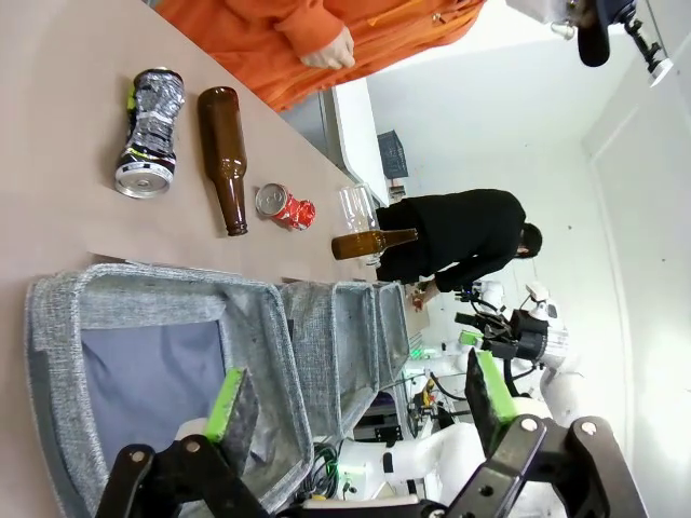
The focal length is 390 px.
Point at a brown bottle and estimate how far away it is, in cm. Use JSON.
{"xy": [221, 134], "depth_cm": 45.0}
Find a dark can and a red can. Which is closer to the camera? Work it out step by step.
Dark can: pixel (149, 134), depth ≈ 31.6 cm
Red can: pixel (286, 206), depth ≈ 58.9 cm
Comparison: 31.6 < 58.9
Closer to the camera: dark can
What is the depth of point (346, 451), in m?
1.008
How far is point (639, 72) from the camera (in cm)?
185.0
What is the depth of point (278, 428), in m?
0.448
